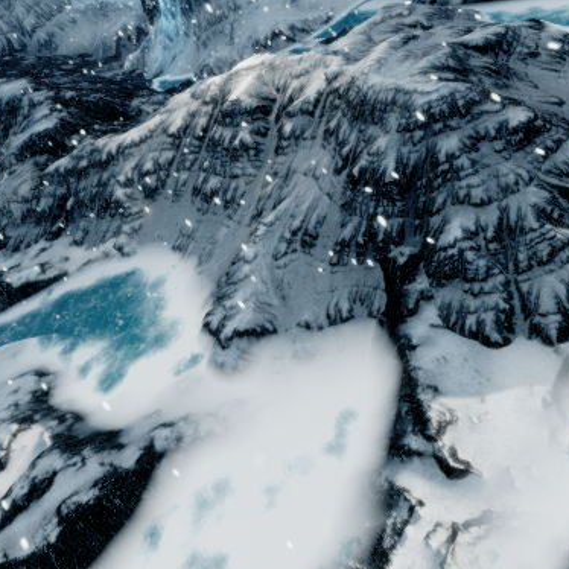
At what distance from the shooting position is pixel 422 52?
677cm

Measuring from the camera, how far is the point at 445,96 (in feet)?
17.1

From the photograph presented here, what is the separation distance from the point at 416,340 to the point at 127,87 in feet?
56.6

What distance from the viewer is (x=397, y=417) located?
168 inches

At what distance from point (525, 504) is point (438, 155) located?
3.40m

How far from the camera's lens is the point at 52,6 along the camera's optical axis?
27349 millimetres

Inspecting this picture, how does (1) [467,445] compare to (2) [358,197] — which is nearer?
(1) [467,445]

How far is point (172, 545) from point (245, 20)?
52.8ft

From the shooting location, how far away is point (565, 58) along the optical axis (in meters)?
6.37

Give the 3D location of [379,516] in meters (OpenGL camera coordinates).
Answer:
(0.75, -1.79, -3.80)

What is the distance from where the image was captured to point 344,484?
4.29 metres

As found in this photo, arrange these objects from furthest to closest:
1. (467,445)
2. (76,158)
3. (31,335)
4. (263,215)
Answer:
(76,158) > (31,335) > (263,215) > (467,445)

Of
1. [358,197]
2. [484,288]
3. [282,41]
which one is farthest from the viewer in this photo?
[282,41]

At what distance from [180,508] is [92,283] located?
549cm

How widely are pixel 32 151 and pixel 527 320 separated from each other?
1254cm

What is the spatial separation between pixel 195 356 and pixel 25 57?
2606 cm

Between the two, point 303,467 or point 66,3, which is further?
point 66,3

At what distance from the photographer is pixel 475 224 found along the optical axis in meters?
4.70

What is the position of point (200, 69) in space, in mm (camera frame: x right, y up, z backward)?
(-2778, 7266, -16366)

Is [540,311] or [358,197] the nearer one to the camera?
[540,311]

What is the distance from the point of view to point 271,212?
6.87 metres

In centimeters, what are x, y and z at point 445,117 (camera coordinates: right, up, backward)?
(178, 184, -516)

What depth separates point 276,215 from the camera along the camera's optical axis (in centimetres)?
673
